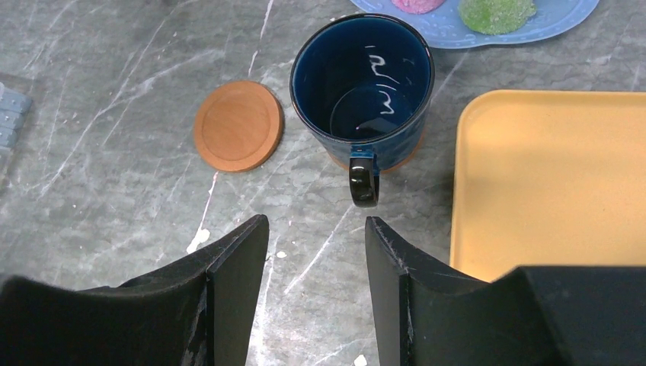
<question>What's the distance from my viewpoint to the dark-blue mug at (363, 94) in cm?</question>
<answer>28.4cm</answer>
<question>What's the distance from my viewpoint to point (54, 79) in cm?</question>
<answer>38.0cm</answer>
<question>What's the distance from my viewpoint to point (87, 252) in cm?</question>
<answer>33.0cm</answer>
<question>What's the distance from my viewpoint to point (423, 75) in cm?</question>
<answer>20.8cm</answer>
